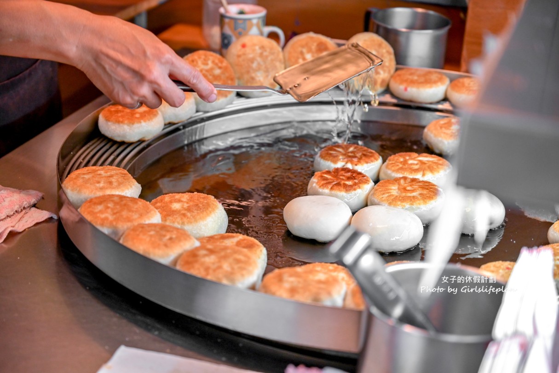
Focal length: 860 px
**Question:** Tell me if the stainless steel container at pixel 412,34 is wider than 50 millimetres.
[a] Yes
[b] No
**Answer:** a

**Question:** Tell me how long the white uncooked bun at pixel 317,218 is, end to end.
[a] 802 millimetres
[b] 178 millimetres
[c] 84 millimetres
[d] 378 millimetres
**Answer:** c

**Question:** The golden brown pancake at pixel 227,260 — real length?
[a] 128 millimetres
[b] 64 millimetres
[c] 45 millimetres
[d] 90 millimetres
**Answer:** d

